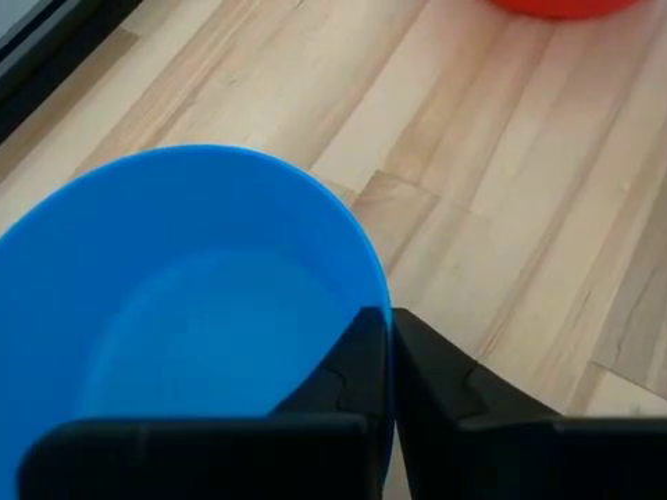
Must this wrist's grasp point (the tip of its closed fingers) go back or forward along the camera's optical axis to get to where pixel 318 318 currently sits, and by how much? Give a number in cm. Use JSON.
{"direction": "forward", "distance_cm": 3.5}

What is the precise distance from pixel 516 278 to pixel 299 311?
73 mm

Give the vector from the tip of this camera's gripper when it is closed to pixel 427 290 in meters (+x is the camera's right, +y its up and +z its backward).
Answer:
(0.018, 0.006, -0.042)

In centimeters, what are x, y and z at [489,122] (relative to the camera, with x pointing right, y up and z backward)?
(6.1, 4.9, -17.3)

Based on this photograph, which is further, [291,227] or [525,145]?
[525,145]

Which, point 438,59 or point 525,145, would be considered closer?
point 525,145

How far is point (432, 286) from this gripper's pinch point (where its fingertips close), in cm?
4.7

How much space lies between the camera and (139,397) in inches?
5.67

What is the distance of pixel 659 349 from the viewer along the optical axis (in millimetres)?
134

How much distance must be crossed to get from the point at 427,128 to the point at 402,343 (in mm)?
115

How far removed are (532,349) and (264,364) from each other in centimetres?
8.5

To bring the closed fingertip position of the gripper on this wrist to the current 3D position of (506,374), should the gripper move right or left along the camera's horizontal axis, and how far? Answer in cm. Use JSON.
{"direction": "right", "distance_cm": 4.1}

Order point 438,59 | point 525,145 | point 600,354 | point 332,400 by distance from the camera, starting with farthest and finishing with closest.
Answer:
point 438,59
point 525,145
point 600,354
point 332,400

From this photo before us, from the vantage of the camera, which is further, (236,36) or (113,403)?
(236,36)

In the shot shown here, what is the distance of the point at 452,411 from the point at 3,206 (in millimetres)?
202

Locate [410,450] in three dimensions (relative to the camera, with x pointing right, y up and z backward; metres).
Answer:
(0.014, -0.036, -0.081)

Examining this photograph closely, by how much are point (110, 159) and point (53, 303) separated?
0.249 ft

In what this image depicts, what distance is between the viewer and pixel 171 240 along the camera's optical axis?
0.15 m

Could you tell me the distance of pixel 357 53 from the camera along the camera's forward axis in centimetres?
19.5

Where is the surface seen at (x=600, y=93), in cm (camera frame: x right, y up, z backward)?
(10.4, 6.1, -17.2)

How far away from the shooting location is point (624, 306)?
0.14 metres

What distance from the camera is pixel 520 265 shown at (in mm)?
150

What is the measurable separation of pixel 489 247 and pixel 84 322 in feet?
0.45

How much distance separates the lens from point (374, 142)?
6.94 inches

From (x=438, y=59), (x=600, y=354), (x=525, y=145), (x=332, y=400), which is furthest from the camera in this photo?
(x=438, y=59)

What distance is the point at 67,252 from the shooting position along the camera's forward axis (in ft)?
0.45

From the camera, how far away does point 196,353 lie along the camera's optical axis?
147 millimetres
